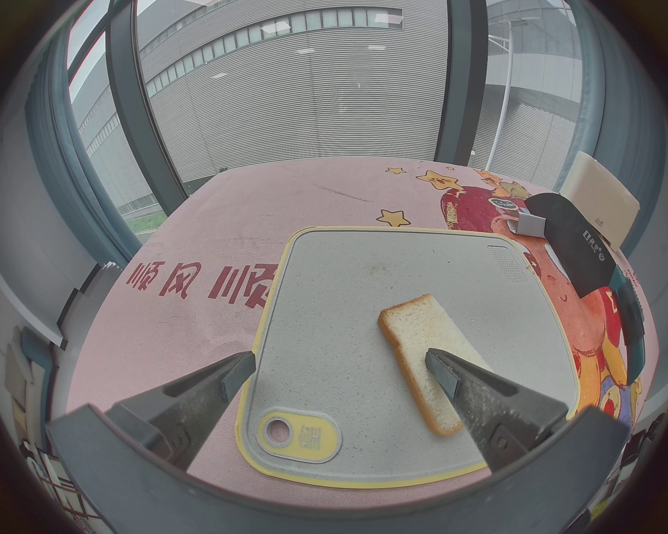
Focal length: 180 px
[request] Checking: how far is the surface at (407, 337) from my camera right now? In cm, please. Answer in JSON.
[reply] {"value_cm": 10.0}
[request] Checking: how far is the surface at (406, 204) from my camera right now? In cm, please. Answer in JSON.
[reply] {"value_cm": 22.8}
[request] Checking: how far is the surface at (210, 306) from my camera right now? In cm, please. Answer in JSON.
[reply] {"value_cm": 14.0}
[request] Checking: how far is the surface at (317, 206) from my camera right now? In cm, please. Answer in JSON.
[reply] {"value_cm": 23.2}
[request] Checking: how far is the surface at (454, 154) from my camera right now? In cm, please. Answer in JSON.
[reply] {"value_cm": 55.7}
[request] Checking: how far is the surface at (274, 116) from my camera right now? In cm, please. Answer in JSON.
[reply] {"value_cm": 55.0}
